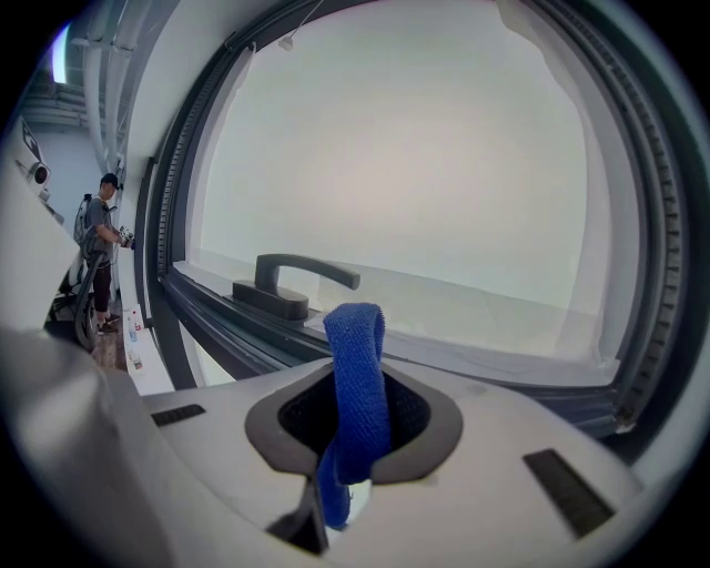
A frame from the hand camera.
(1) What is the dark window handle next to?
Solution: It is next to the frosted pane, on the window's frame.
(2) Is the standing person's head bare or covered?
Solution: Covered by a cap
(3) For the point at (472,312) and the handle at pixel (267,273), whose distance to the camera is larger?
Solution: The handle at pixel (267,273)
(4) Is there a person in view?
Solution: Yes, someone is standing on the left side.
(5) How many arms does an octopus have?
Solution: An octopus has eight arms.
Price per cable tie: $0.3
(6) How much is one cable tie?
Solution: $0.3
